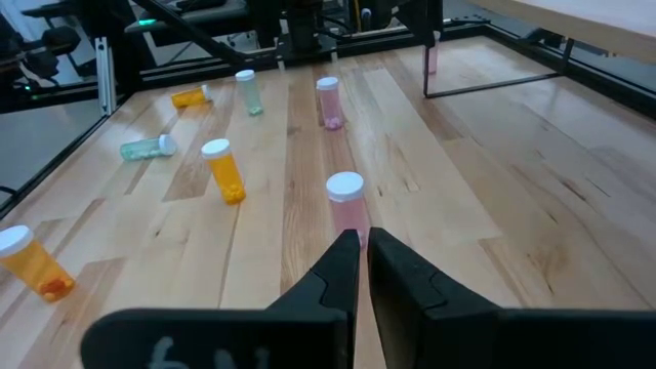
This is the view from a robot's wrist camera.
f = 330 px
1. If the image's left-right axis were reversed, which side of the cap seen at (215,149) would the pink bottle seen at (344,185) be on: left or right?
left
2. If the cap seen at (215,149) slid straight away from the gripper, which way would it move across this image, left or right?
left
